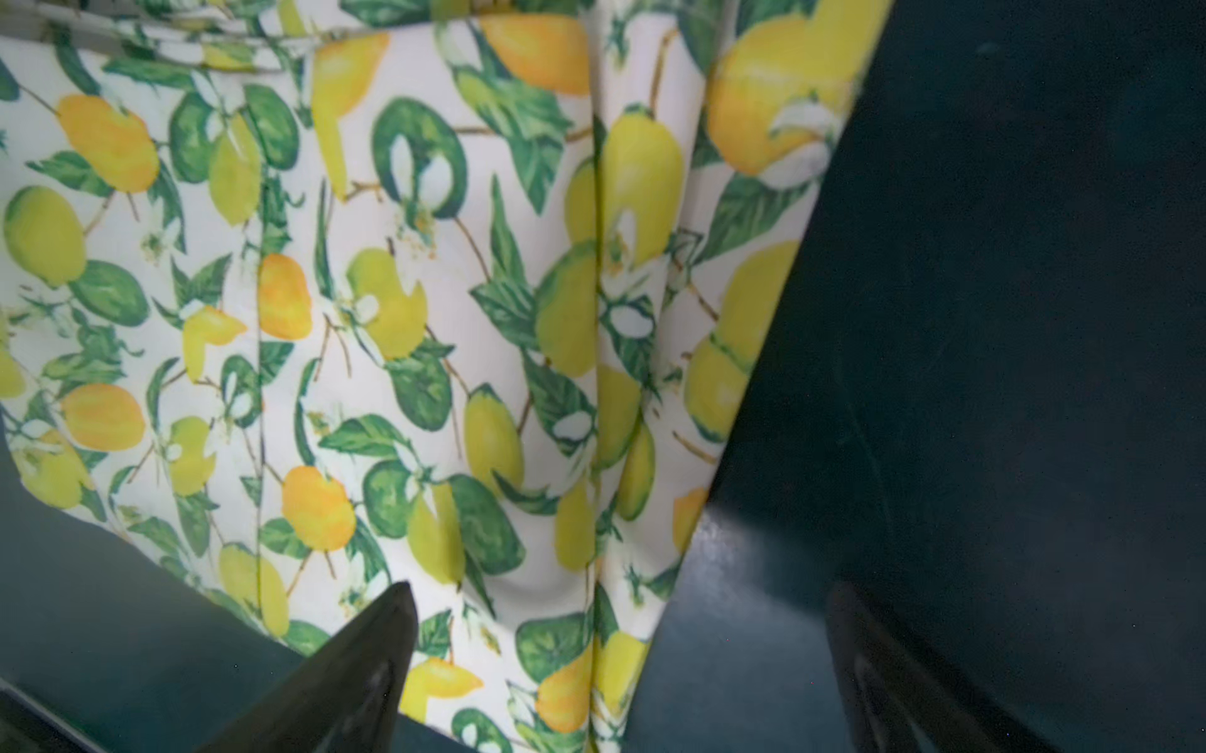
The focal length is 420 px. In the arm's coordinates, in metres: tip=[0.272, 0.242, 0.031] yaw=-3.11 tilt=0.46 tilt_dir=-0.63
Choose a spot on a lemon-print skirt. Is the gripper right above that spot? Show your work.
Lemon-print skirt: at (399, 249)
Going straight down, the gripper lands at: (621, 585)
Error right in the picture ≈ -0.045 m
Error up in the picture ≈ 0.073 m
Picture right, in the arm's axes = (cos(yaw), sin(yaw)) = (cos(-3.11), sin(-3.11)) = (-1.000, -0.032)
Picture up, in the arm's axes = (-sin(yaw), cos(yaw)) = (0.032, -1.000)
Move = error right × picture right + error up × picture up = -0.045 × (-1.000, -0.032) + 0.073 × (0.032, -1.000) = (0.047, -0.072) m
New position = tip + move = (0.272, 0.242) + (0.047, -0.072) = (0.319, 0.170) m
Distance to move = √(0.047² + (-0.072)²) = 0.086 m
Lined up (within 0.02 m)? 0.086 ≥ 0.02, so no
